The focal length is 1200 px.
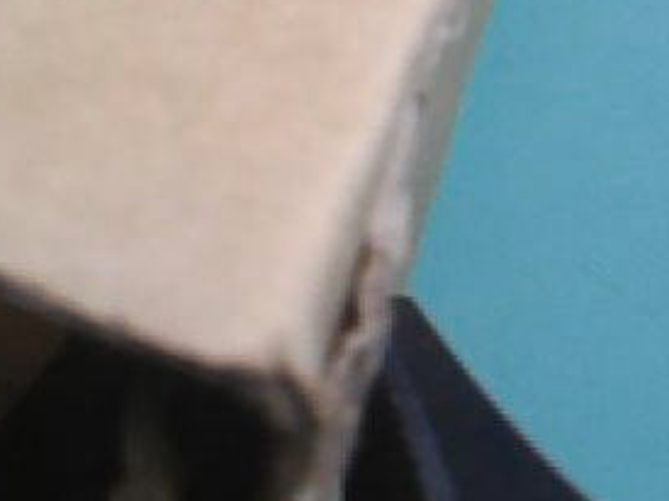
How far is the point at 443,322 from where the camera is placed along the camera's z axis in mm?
275

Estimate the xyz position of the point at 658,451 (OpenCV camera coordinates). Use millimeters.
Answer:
(67, 40, 267)

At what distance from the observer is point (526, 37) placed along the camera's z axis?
329 mm

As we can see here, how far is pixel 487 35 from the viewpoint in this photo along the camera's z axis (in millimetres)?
330

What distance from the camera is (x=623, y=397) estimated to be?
27.2 centimetres

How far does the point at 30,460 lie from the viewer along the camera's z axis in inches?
3.46

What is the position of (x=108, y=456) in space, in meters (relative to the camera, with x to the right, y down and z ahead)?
(-0.017, 0.015, 0.091)

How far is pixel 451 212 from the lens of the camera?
292 millimetres

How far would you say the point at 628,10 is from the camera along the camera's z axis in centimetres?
33.8

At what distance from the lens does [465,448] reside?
9.3 centimetres

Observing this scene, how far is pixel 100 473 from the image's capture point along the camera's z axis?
0.291 feet
